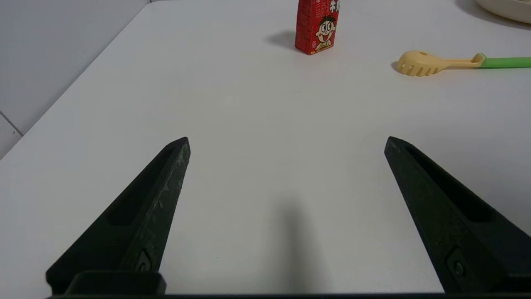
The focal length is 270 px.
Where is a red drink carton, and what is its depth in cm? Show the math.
Position in the image: (317, 13)
Edges: (296, 25), (335, 28)
Span in the image = sqrt((335 - 296)^2 + (28 - 25)^2) = 39 px
Real span ≈ 5.1 cm
Distance = focal length * real span / span in the image = 270 * 5.1 / 39 = 35.3 cm
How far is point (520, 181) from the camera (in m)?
0.210
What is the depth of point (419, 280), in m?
0.163
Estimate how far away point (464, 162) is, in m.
0.225
